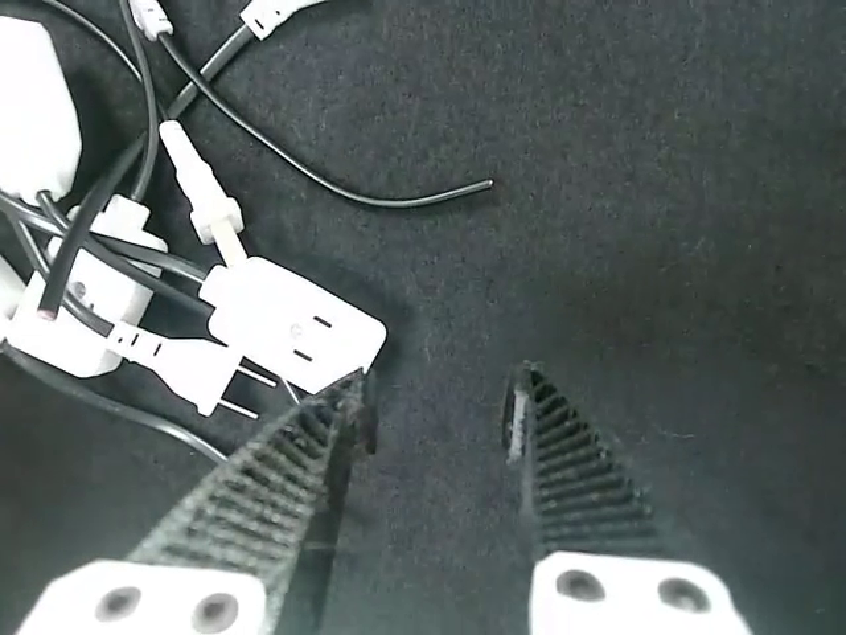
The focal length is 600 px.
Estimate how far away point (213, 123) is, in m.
0.200
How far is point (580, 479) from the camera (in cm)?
9.7
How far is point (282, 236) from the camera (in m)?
0.202
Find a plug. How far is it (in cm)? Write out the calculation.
Position in the image: (198, 369)
Edge pixels: (173, 391), (208, 341)
Apparent span = sqrt((208 - 173)^2 + (391 - 341)^2) = 61 px
Physical span: about 1.9 cm
Distance = focal length * physical span / apparent span = 600 * 1.9 / 61 = 18.7 cm
